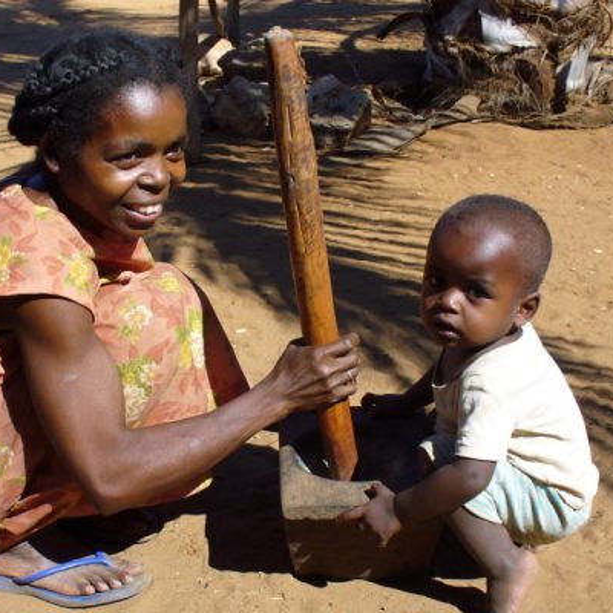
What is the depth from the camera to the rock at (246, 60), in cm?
762.1
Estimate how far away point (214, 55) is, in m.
8.336
